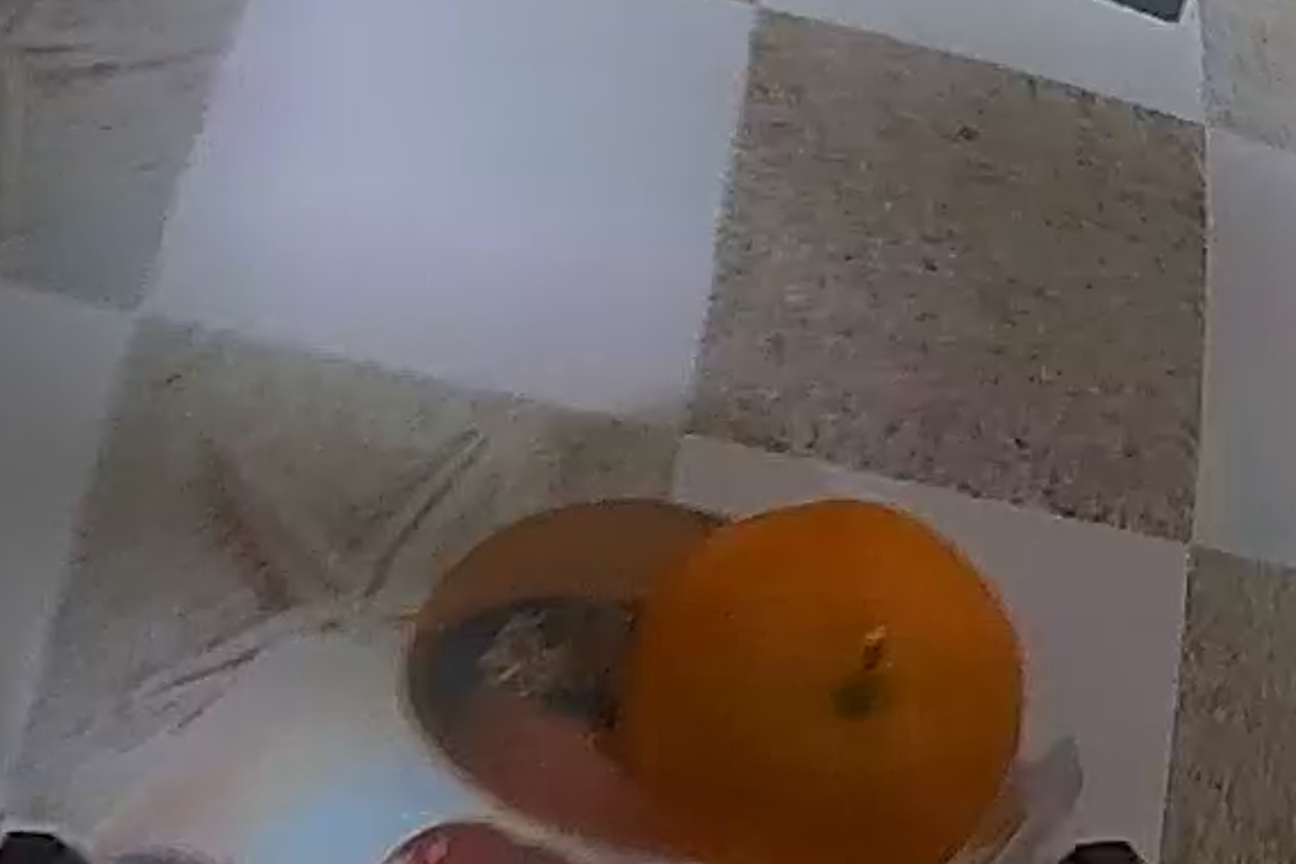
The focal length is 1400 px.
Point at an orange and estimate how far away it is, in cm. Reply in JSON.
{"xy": [826, 676], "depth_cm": 12.4}
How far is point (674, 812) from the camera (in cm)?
13.3
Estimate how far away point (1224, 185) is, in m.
0.18
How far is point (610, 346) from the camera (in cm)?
16.7
